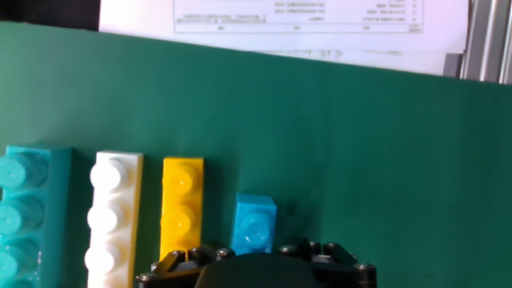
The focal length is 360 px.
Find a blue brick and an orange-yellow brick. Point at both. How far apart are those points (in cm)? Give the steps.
Blue brick: at (253, 232), depth ≈ 26.8 cm
Orange-yellow brick: at (182, 180), depth ≈ 27.7 cm
Offset in the image plane ≈ 6.7 cm
Depth offset = 27.7 - 26.8 = 0.9 cm
Total distance = √(offset in the image plane² + depth offset²) = √(6.7² + 0.9²) = 6.8 cm
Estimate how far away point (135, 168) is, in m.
0.288
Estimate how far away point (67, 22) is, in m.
0.295
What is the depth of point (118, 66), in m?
0.302
